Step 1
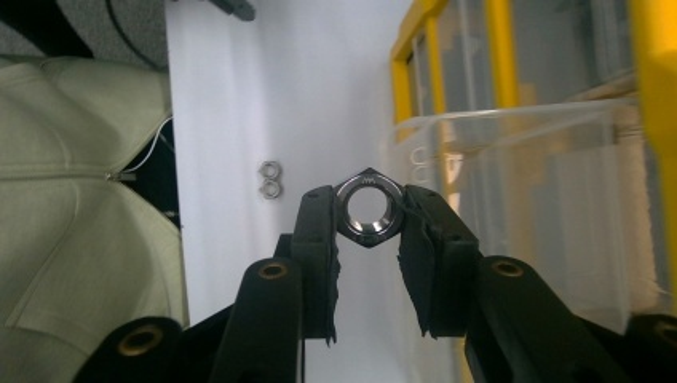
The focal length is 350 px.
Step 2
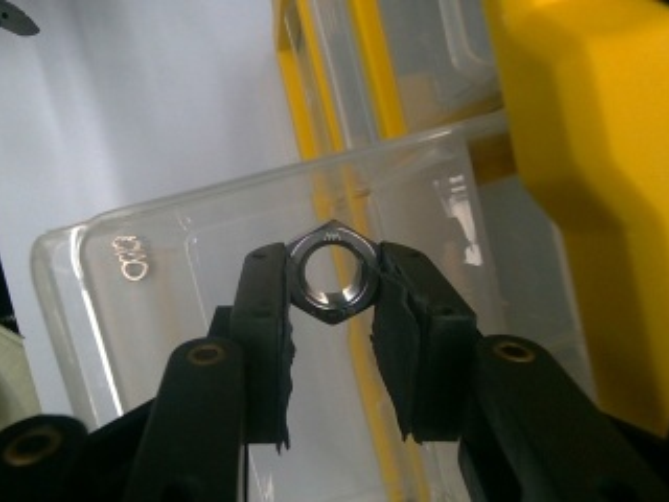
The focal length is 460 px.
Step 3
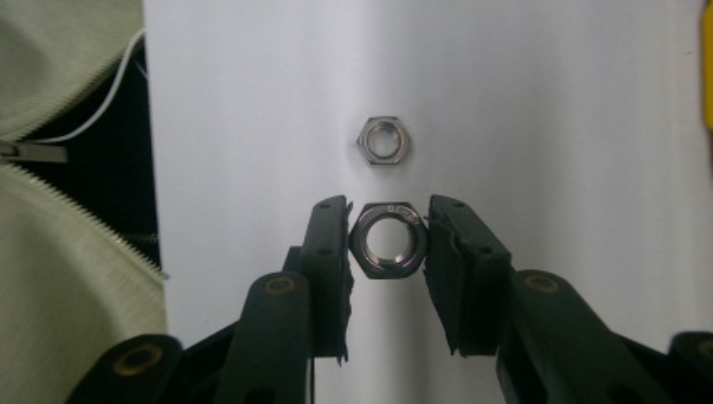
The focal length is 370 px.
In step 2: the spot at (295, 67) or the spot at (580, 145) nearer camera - The spot at (580, 145)
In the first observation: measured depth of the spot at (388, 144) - 41 cm
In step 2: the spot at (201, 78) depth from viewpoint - 35 cm
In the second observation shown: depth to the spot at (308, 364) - 38 cm
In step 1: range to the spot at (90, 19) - 101 cm
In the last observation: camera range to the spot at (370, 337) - 17 cm
